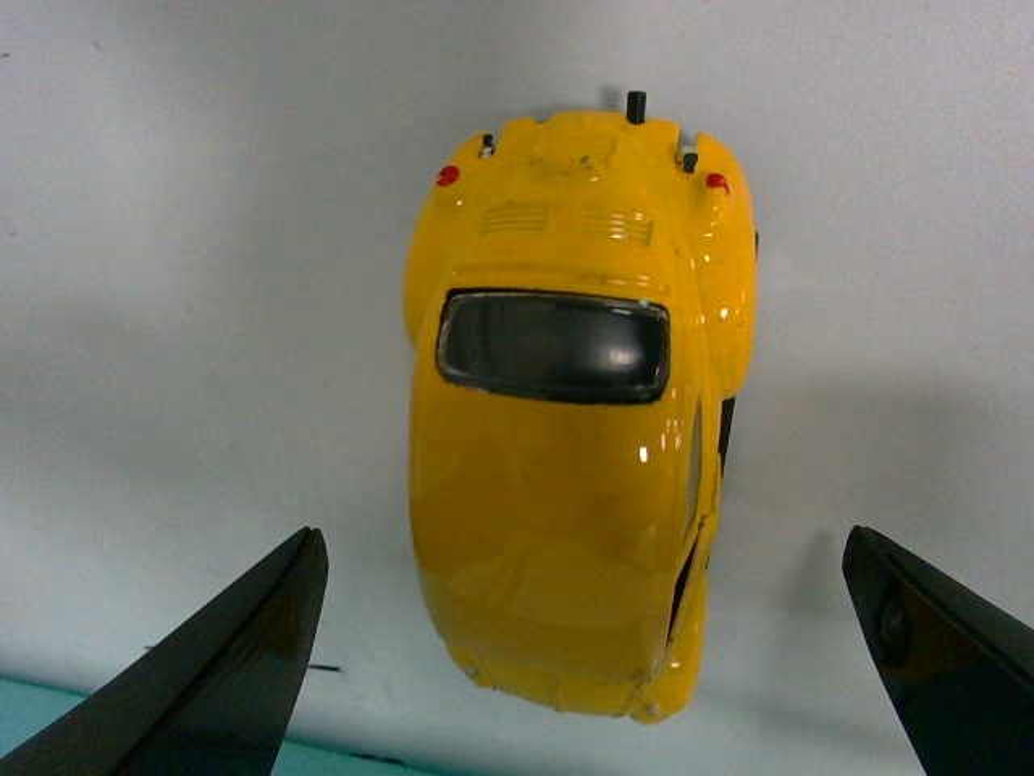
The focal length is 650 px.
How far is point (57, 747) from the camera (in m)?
0.059
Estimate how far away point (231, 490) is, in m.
0.153
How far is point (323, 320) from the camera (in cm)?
12.2
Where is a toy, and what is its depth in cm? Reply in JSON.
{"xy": [579, 270], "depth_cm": 6.8}
